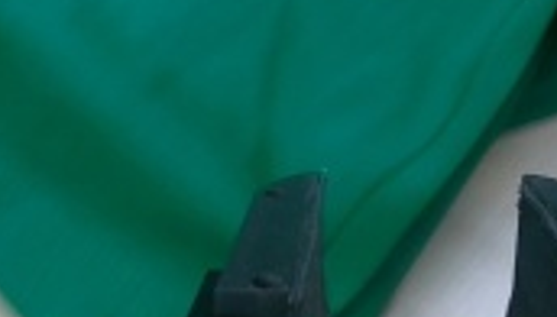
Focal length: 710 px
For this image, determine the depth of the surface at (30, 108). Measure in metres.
Close to 0.180 meters.
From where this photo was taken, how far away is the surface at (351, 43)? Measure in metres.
Close to 0.169 meters.
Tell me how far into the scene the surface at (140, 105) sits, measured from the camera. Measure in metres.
Its depth is about 0.172 meters.
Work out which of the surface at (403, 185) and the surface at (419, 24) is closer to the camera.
It looks like the surface at (403, 185) is nearer.
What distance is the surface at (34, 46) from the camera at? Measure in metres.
The camera is 0.182 meters from the surface at (34, 46).
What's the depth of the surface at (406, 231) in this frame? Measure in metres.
Looks like 0.131 meters.
